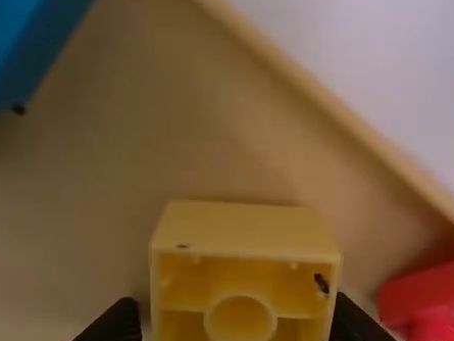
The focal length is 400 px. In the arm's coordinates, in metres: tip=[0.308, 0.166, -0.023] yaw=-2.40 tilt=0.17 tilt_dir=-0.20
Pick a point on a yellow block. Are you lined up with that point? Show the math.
Yellow block: pixel (242, 229)
Where the gripper would land: (232, 316)
Offset right in the image ≈ 0.004 m
Offset up in the image ≈ 0.028 m
Image right, in the arm's axes = (cos(yaw), sin(yaw)) = (cos(-2.40), sin(-2.40)) = (-0.737, -0.675)
Image up, in the arm's axes = (-sin(yaw), cos(yaw)) = (0.675, -0.737)
Move = offset right · image right + offset up · image up = 0.004 · (-0.737, -0.675) + 0.028 · (0.675, -0.737) = (0.016, -0.023) m
New position = tip + move = (0.308, 0.166) + (0.016, -0.023) = (0.324, 0.143) m
Distance to move = √(0.016² + (-0.023)²) = 0.028 m
Lined up (within 0.02 m)? 0.028 ≥ 0.02, so no
